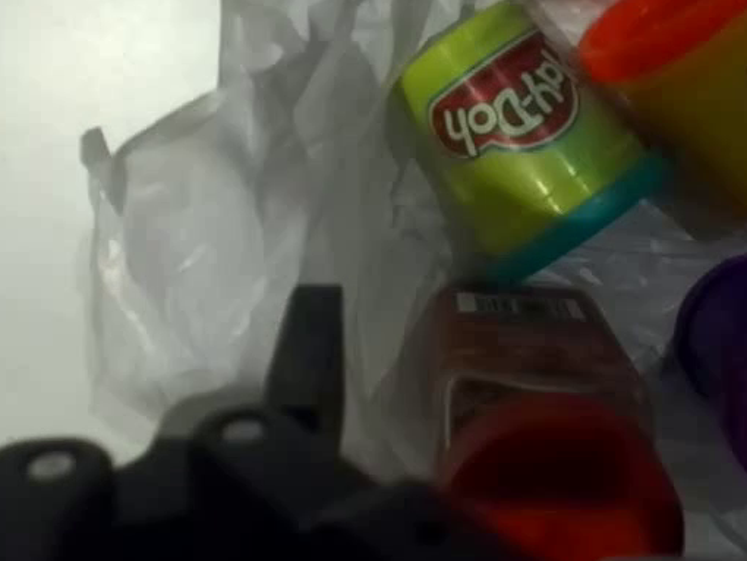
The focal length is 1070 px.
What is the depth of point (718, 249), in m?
0.28
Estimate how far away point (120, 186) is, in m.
0.18
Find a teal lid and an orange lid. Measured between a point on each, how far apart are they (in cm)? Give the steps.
Teal lid: pixel (645, 175), depth ≈ 24.0 cm
Orange lid: pixel (684, 3), depth ≈ 24.9 cm
Gap in the image plane ≈ 4.1 cm
Depth gap = 24.9 − 24.0 = 0.9 cm
Distance = √(gap in the image plane² + depth gap²) = √(4.1² + 0.9²) = 4.2 cm
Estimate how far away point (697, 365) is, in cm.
27.6
